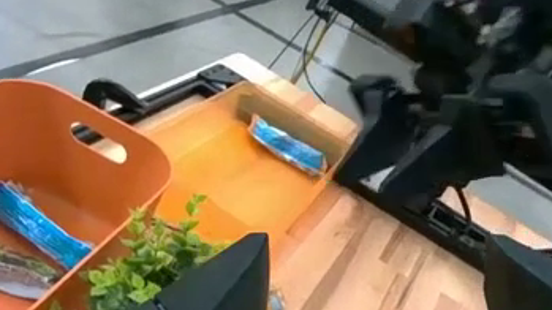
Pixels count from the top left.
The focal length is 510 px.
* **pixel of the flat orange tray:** (x=234, y=154)
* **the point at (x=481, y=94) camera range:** 290 millimeters.
